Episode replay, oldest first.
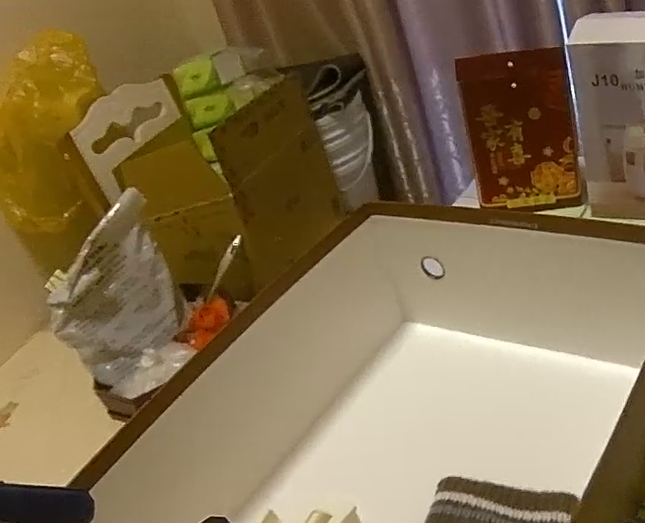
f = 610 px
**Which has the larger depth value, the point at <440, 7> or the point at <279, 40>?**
point at <279, 40>

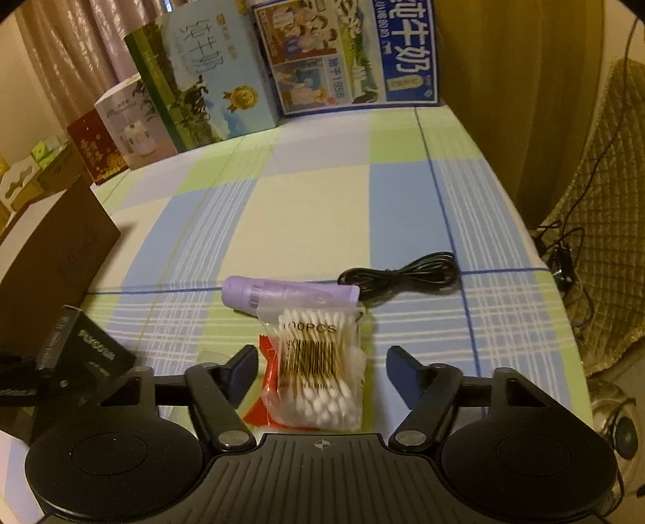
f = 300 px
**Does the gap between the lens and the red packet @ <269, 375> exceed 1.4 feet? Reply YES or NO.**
NO.

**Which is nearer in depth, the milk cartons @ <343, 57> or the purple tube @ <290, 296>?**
purple tube

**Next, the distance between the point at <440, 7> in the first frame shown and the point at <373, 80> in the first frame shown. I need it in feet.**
0.9

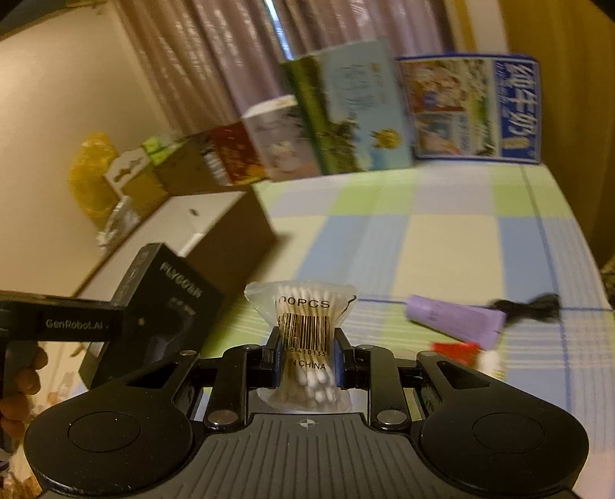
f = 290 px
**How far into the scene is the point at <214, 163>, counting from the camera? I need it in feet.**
4.9

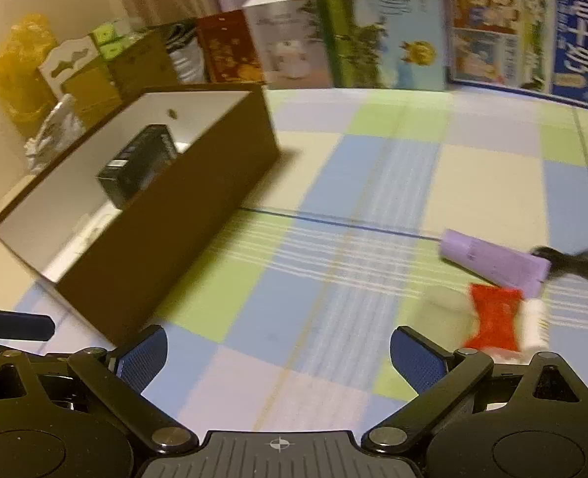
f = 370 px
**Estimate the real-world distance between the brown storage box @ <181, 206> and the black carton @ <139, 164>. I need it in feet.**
0.5

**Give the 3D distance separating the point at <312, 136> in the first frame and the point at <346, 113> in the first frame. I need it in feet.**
0.4

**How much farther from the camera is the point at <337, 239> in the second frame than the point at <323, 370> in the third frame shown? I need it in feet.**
0.5

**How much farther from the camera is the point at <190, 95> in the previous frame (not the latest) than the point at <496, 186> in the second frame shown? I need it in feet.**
4.0

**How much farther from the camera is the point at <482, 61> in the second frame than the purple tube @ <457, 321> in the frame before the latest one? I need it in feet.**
0.5

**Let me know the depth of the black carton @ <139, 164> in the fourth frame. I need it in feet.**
1.5

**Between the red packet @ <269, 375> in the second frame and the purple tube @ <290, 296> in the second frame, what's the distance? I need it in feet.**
0.2

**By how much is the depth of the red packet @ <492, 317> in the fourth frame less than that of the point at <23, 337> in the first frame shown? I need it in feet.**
4.1

